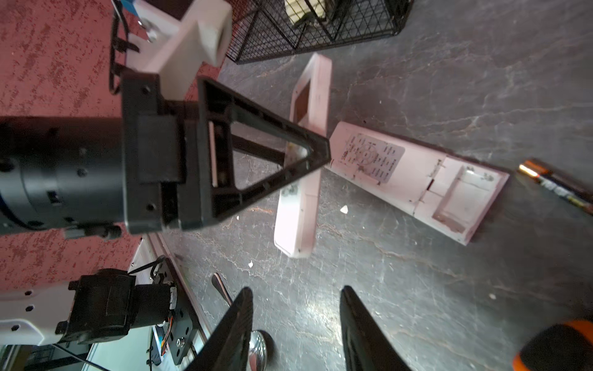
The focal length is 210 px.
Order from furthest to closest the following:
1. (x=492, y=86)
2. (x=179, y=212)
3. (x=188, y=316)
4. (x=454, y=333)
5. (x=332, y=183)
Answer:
(x=188, y=316), (x=332, y=183), (x=492, y=86), (x=454, y=333), (x=179, y=212)

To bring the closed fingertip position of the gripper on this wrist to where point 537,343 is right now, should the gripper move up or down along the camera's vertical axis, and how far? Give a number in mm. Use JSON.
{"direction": "down", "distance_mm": 34}

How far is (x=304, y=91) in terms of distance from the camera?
0.526 ft

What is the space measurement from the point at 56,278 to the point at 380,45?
0.832 m

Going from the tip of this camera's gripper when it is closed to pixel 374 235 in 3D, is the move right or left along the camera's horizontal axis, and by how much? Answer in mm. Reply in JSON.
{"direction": "right", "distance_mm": 80}

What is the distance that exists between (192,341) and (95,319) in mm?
135

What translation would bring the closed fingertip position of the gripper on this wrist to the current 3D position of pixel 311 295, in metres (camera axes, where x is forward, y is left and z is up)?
(0.133, -0.021, -0.066)

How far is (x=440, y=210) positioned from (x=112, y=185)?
212mm

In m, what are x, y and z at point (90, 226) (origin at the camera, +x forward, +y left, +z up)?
(0.107, 0.104, -0.022)

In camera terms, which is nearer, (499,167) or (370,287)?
(499,167)

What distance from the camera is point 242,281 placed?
300 millimetres

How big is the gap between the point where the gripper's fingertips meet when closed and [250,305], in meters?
0.018

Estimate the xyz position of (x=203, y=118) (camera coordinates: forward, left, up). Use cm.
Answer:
(9.6, 4.1, 2.7)

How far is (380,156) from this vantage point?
201mm

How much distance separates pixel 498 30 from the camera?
18.3 cm

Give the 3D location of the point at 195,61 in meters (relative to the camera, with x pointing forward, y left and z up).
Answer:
(0.140, 0.066, 0.074)

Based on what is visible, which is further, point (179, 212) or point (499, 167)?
point (499, 167)

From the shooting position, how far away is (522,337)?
0.425ft

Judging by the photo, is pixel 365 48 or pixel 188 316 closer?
pixel 365 48

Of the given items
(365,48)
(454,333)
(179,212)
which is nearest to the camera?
(179,212)

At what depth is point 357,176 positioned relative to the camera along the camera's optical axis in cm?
21.1

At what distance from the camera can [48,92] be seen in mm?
430

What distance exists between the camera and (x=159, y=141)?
0.088 meters

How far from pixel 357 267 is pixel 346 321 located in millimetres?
137

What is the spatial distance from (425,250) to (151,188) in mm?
196

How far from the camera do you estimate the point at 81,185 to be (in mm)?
96

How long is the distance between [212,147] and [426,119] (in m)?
0.200
